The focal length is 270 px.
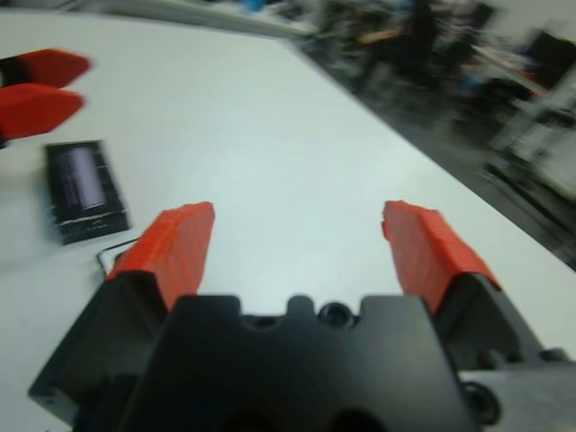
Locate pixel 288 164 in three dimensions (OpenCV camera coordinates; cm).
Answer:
(-1.3, -10.8, 42.0)

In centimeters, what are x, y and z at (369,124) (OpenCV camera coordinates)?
(18.1, -27.1, 67.0)

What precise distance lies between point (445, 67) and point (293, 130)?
298.6 centimetres

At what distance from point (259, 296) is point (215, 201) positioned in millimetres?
131

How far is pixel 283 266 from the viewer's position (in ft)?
0.929

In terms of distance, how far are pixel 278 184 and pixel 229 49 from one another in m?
0.557

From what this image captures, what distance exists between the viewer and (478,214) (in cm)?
52.0

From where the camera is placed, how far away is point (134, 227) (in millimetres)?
257

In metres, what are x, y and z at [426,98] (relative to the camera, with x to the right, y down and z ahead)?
(1.519, -1.581, 3.145)

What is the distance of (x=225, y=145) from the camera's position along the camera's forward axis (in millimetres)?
399

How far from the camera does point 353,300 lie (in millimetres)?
283

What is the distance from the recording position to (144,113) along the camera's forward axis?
385mm

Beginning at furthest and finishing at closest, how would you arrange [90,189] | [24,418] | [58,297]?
[90,189], [58,297], [24,418]

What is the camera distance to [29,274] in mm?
200

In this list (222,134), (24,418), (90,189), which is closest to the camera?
(24,418)

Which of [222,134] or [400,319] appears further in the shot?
[222,134]

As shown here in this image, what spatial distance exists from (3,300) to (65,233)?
6.1 cm

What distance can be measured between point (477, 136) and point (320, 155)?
11.524 ft

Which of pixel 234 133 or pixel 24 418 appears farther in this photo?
pixel 234 133

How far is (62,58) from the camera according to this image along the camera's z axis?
0.727 feet

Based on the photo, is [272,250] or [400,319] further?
[272,250]

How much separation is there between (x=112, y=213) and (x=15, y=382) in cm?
13.3

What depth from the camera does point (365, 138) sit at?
599 millimetres
